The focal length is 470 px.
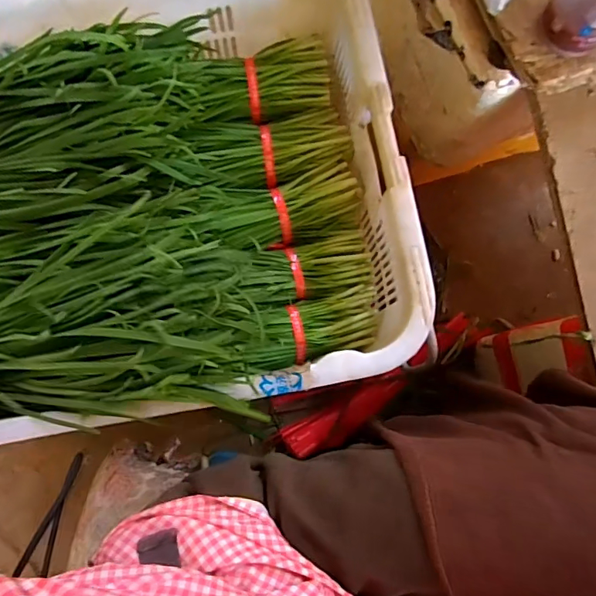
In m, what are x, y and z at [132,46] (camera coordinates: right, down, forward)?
(-0.181, -0.269, 0.529)

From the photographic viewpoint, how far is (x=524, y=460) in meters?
0.359

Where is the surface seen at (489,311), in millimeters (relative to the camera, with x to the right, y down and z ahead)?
(369, 33, 931)

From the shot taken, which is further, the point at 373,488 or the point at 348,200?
the point at 348,200

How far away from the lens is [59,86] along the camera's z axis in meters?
0.523

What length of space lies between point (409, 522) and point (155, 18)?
59.1 cm

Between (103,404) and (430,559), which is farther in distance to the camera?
(103,404)

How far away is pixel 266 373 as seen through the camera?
450mm

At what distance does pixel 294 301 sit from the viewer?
0.589 metres

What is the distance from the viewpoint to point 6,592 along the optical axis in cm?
18.1

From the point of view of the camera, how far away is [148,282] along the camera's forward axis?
1.491 ft

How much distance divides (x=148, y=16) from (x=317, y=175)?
0.261 m

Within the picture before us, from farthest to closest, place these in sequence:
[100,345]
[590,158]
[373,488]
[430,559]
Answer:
[590,158] > [100,345] > [373,488] > [430,559]

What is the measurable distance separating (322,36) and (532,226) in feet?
1.575

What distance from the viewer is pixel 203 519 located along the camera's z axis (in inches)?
13.85

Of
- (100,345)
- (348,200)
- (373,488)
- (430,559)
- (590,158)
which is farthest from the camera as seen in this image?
(348,200)

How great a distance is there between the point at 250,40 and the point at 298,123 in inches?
4.97

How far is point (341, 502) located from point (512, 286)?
0.651m

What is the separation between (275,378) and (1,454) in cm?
62.4

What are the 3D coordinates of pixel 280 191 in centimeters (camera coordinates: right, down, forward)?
(-2.3, -13.1, 60.8)

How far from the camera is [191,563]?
33.2 centimetres

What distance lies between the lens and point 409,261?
0.479 metres

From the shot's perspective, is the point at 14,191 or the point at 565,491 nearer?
the point at 565,491
